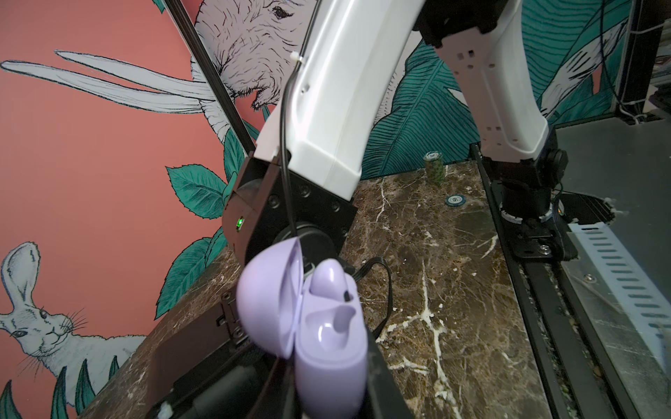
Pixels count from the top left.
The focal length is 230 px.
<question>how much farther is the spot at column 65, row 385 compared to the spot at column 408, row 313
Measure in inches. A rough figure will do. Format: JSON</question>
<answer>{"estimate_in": 4}</answer>
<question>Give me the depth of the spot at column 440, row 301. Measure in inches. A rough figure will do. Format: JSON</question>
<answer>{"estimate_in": 14}</answer>
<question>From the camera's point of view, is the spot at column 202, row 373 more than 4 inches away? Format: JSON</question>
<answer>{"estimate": true}</answer>
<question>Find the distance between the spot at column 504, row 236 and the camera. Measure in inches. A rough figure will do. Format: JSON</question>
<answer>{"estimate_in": 15}</answer>
